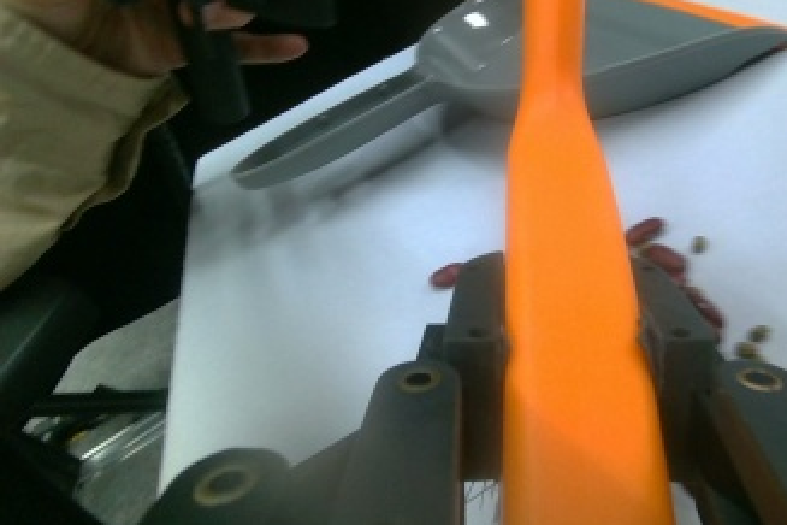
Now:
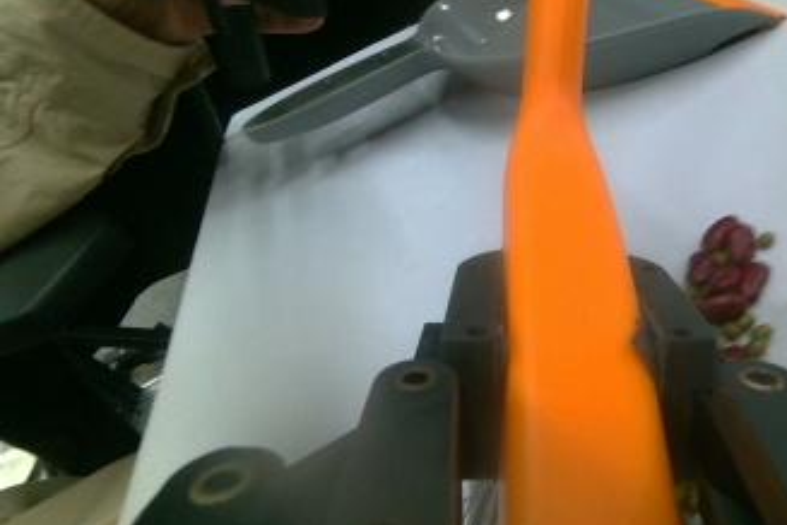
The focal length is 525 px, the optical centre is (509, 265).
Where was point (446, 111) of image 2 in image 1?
[451, 144]
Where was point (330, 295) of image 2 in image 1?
[357, 353]
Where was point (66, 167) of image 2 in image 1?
[14, 223]
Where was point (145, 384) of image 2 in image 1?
[86, 453]
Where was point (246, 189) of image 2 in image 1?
[232, 239]
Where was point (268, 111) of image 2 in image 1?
[258, 155]
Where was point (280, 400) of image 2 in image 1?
hidden
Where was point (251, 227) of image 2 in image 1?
[243, 280]
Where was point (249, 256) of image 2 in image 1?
[246, 313]
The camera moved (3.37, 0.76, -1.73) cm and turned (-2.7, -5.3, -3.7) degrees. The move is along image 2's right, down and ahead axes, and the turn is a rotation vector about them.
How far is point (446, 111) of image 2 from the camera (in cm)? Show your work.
Match in image 1: (451, 144)
Lens distortion: small
Corrected for the turn = (451, 144) rotated by (2.7, 5.3, 3.7) degrees = (508, 116)
Parallax in x = 508 - 446 = 62 px
Pixels from centre = 508 - 509 = -1 px
Depth = (focal length * move right - pixels from centre * move ahead) / parallax = (525 * 3.37 - (-1) * (-1.73)) / 62 = (1769.25 - 1.73) / 62 = 1767.52 / 62 = 28.5 cm
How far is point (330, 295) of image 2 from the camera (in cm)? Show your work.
Match in image 1: (357, 353)
Lens distortion: small
Corrected for the turn = (357, 353) rotated by (2.7, 5.3, 3.7) degrees = (405, 318)
Parallax in x = 405 - 330 = 75 px
Pixels from centre = 405 - 509 = -104 px
Depth = (focal length * move right - pixels from centre * move ahead) / parallax = (525 * 3.37 - (-104) * (-1.73)) / 75 = (1769.25 - 179.92) / 75 = 1589.33 / 75 = 21.2 cm
